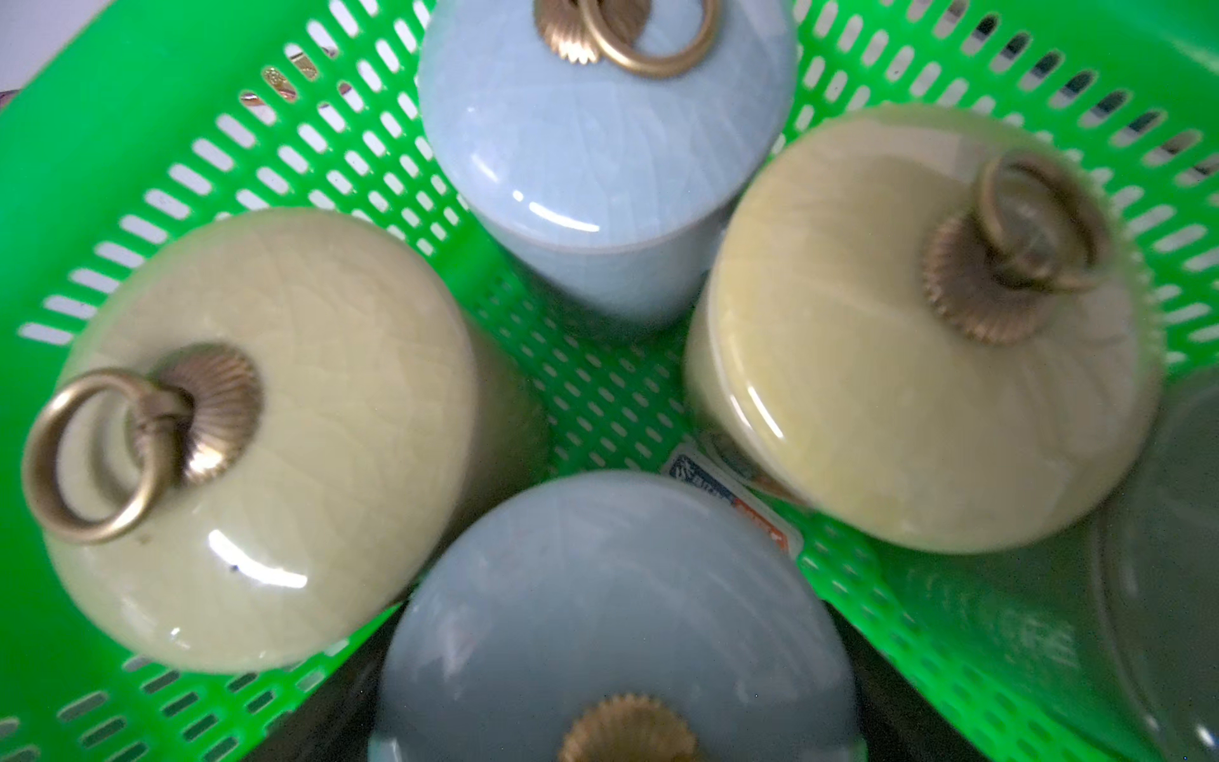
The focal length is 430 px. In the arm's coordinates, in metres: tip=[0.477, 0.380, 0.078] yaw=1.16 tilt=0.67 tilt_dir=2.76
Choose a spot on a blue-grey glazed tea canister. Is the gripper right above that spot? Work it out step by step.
Blue-grey glazed tea canister: pixel (611, 620)
Where the gripper would land: (613, 620)
Gap right in the image ~ 0.000 m
Gap up in the image ~ 0.010 m
Image right, in the arm's axes = (cos(yaw), sin(yaw)) = (cos(1.16), sin(1.16)) = (0.399, 0.917)
Image up, in the arm's axes = (-sin(yaw), cos(yaw)) = (-0.917, 0.399)
Move = gap right * image right + gap up * image up = 0.000 * (0.399, 0.917) + 0.010 * (-0.917, 0.399) = (-0.009, 0.004) m
Target = tip + move = (0.477, 0.380) + (-0.009, 0.004) = (0.468, 0.384) m
Length of the move = sqrt((-0.009)**2 + 0.004**2) = 0.010 m
Lined up (within 0.02 m)? 0.010 < 0.02, so yes
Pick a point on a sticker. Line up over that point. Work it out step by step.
Sticker: pixel (687, 467)
Where the gripper would land: (613, 620)
Gap right in the image ~ 0.025 m
Gap up in the image ~ 0.032 m
Image right, in the arm's axes = (cos(yaw), sin(yaw)) = (cos(1.16), sin(1.16)) = (0.399, 0.917)
Image up, in the arm's axes = (-sin(yaw), cos(yaw)) = (-0.917, 0.399)
Move = gap right * image right + gap up * image up = 0.025 * (0.399, 0.917) + 0.032 * (-0.917, 0.399) = (-0.019, 0.036) m
Target = tip + move = (0.477, 0.380) + (-0.019, 0.036) = (0.458, 0.416) m
Length of the move = sqrt((-0.019)**2 + 0.036**2) = 0.041 m
Lined up before the move (within 0.02 m)? 0.041 >= 0.02, so no
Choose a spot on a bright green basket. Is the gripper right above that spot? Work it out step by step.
Bright green basket: pixel (137, 149)
Where the gripper would land: (613, 620)
Gap right in the image ~ -0.099 m
Gap up in the image ~ 0.091 m
Image right, in the arm's axes = (cos(yaw), sin(yaw)) = (cos(1.16), sin(1.16)) = (0.399, 0.917)
Image up, in the arm's axes = (-sin(yaw), cos(yaw)) = (-0.917, 0.399)
Move = gap right * image right + gap up * image up = -0.099 * (0.399, 0.917) + 0.091 * (-0.917, 0.399) = (-0.123, -0.054) m
Target = tip + move = (0.477, 0.380) + (-0.123, -0.054) = (0.354, 0.326) m
Length of the move = sqrt((-0.123)**2 + (-0.054)**2) = 0.134 m
Lined up (within 0.02 m)? 0.134 >= 0.02, so no
